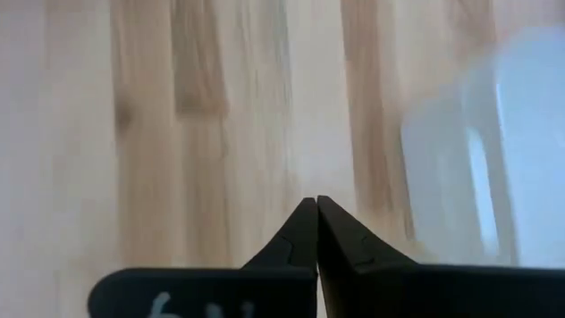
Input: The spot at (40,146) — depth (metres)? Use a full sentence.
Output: The distance from the camera to the spot at (40,146) comes out to 0.201 metres.
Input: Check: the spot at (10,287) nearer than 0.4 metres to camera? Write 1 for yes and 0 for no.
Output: 1
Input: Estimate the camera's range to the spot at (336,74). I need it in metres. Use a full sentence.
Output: The photo places the spot at (336,74) at a depth of 0.232 metres.
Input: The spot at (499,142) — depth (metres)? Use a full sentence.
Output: From the viewpoint of this photo, the spot at (499,142) is 0.247 metres away.
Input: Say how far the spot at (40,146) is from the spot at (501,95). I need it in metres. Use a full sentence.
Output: The 3D distance between the spot at (40,146) and the spot at (501,95) comes to 0.366 metres.
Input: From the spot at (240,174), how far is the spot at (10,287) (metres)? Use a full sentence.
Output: The real-world distance between the spot at (240,174) and the spot at (10,287) is approximately 0.174 metres.
